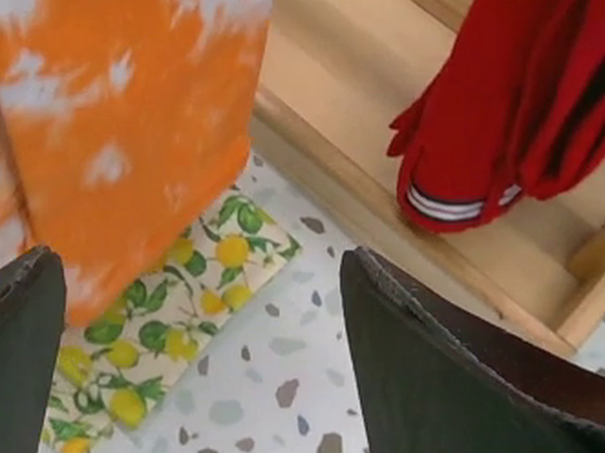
Operator: For the log: distance between the spot at (589, 167) and the spot at (520, 302) in centimeters?
Robot: 16
Operator: What's the distance from my viewpoint to the spot at (309, 209) in centimeters?
Robot: 53
Operator: I want the one farther from the camera, the spot at (547, 344) or the spot at (123, 136).
Robot: spot at (547, 344)
Operator: Work out how far the spot at (306, 79) is from the spot at (123, 136). Measure in centimeters.
Robot: 29
Operator: Determine the additional camera distance of the spot at (520, 302) over the spot at (589, 167). Measure in centimeters.
Robot: 14
Operator: Tell me the distance from the viewpoint to the spot at (306, 79). Measure in centimeters.
Robot: 58
